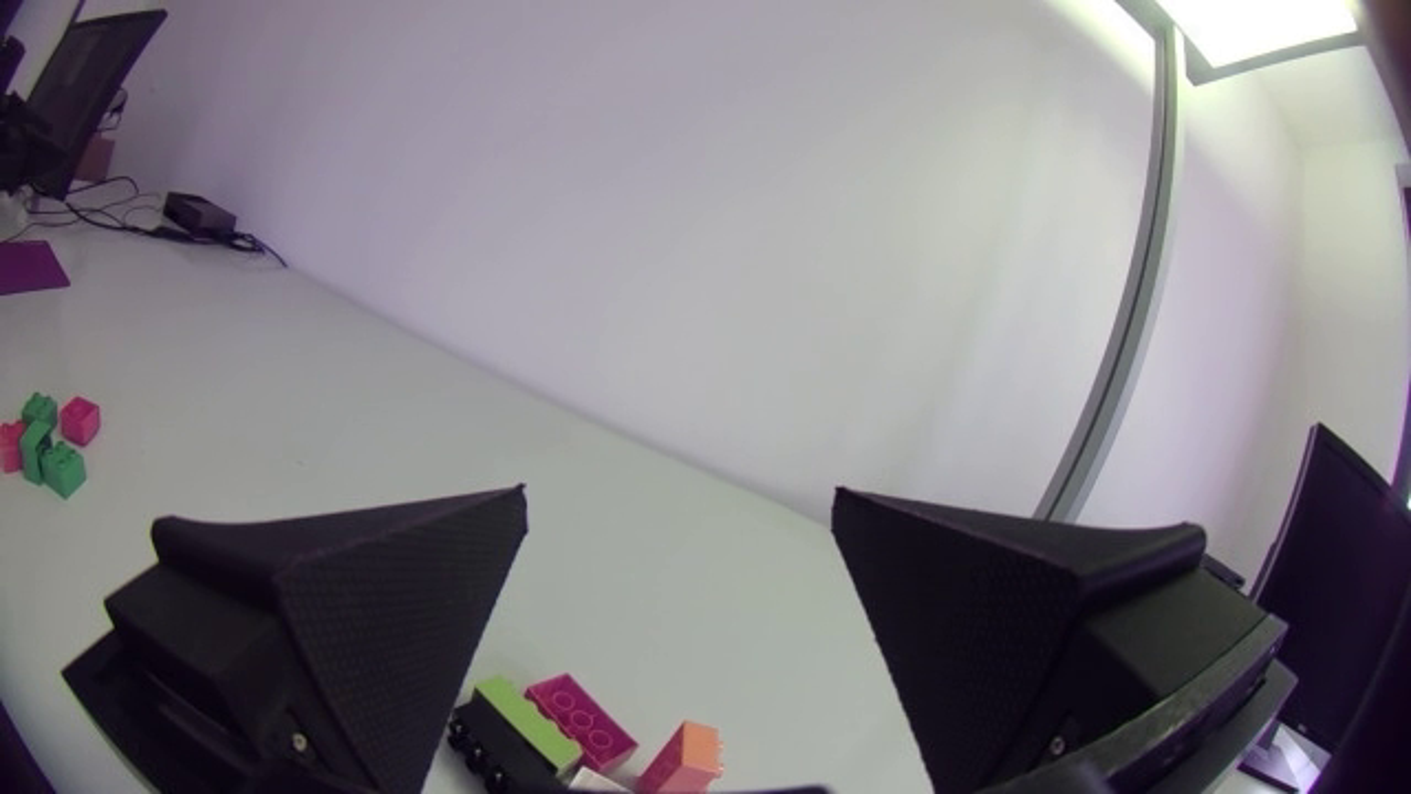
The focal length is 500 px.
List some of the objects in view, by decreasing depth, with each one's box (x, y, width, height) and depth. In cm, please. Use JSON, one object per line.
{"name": "pink toy block", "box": [525, 675, 112, 99], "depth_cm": 21.7}
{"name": "green toy block", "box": [474, 677, 108, 99], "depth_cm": 18.6}
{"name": "pink toy block", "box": [637, 721, 86, 73], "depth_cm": 17.8}

